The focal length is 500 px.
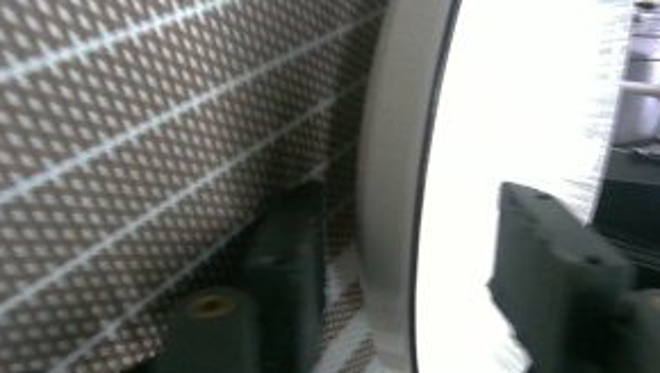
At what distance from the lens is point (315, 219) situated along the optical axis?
7.9cm

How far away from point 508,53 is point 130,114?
129 millimetres

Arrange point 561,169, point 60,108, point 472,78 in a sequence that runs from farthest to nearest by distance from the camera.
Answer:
point 561,169, point 472,78, point 60,108

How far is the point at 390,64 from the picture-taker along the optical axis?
2.82 inches

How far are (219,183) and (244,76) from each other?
0.061 ft

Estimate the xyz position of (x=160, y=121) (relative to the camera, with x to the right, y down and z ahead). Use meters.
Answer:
(-0.025, -0.010, 0.075)

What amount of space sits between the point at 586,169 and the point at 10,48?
8.55 inches

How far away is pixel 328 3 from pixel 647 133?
193.3cm

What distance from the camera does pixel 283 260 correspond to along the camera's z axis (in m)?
0.068

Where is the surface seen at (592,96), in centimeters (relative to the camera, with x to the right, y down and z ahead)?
(11.4, -3.9, 20.7)

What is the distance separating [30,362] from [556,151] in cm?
20.3

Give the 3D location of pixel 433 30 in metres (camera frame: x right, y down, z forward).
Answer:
(0.014, -0.021, 0.066)

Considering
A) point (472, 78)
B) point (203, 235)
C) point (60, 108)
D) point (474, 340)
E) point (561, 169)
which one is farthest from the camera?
point (561, 169)

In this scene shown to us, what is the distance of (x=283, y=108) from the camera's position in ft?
0.309

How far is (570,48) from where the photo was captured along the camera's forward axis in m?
0.193

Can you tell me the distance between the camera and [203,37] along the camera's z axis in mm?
77

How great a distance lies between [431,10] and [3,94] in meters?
0.053

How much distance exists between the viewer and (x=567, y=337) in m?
0.069

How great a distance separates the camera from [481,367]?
0.170 metres

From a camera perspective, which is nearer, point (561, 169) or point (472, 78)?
point (472, 78)

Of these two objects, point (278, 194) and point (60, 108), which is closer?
point (60, 108)

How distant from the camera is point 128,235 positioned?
0.075 metres

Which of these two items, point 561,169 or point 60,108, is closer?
point 60,108
